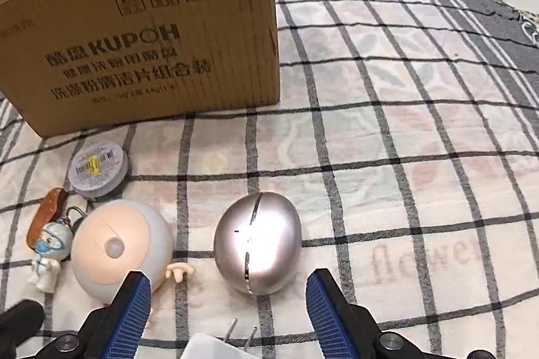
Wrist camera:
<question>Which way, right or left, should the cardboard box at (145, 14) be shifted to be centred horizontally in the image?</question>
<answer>right</answer>
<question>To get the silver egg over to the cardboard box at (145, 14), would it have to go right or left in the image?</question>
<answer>left</answer>
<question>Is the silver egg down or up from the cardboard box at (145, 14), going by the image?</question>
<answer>down</answer>
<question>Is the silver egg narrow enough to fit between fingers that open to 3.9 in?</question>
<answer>Yes.</answer>
